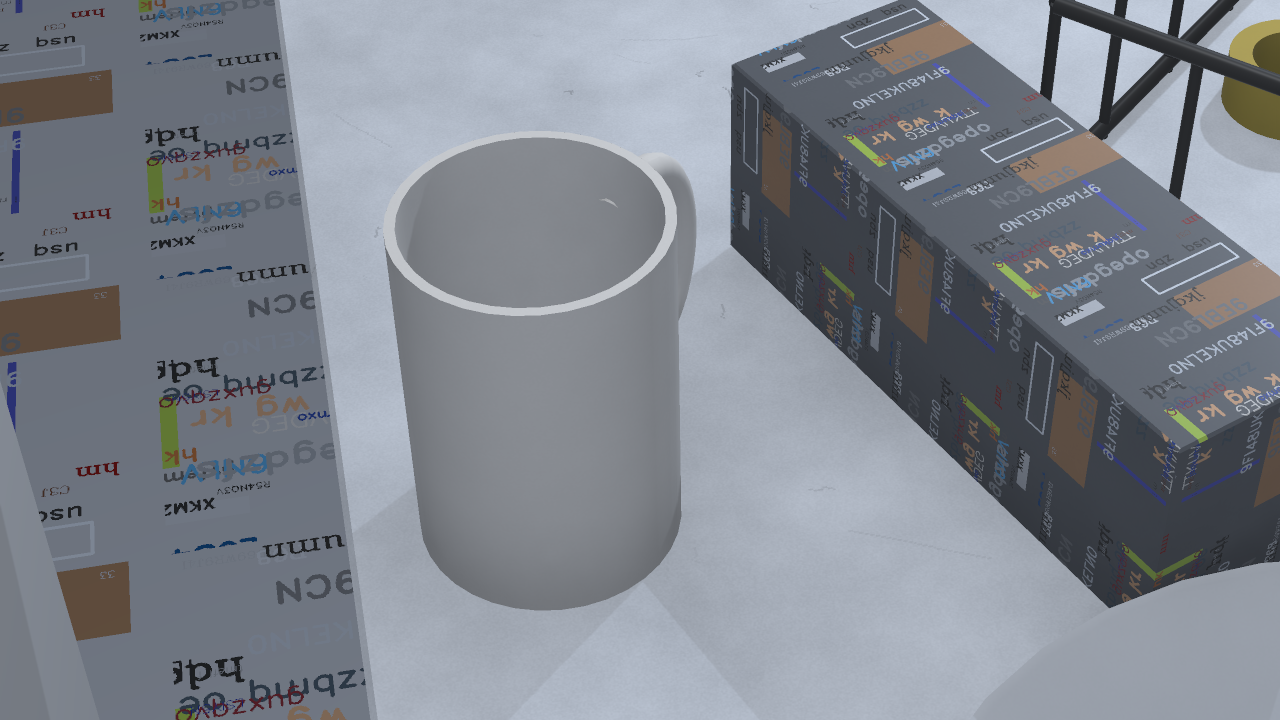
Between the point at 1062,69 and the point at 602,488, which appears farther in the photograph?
the point at 1062,69

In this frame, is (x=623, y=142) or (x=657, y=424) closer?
(x=657, y=424)

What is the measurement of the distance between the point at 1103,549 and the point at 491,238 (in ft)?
0.62

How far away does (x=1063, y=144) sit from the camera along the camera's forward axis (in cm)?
66.0

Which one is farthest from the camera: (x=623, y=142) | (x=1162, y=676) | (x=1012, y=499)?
(x=623, y=142)

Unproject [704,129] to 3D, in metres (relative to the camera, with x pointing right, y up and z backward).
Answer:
(0.023, 0.081, -0.792)

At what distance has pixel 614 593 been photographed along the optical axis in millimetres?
631

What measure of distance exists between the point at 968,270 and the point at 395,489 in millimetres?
181

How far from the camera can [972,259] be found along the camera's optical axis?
0.62 meters

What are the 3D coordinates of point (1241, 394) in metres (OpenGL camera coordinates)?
(0.155, -0.009, -0.579)

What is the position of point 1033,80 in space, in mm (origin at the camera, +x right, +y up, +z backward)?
(142, 101, -809)

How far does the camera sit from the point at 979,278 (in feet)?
2.02

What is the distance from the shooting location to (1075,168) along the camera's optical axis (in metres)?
0.65

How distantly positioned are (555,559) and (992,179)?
0.551ft

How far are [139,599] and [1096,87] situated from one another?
40.10 inches

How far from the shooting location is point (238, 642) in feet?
5.25

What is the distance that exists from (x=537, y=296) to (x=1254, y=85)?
22.3 centimetres

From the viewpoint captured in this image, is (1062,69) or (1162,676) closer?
(1162,676)

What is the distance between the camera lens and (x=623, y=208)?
24.12 inches

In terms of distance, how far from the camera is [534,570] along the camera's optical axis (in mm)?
617

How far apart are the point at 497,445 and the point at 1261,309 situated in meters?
0.21

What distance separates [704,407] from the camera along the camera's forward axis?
2.255 ft

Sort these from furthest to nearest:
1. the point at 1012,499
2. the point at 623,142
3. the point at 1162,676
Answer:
the point at 623,142 → the point at 1012,499 → the point at 1162,676
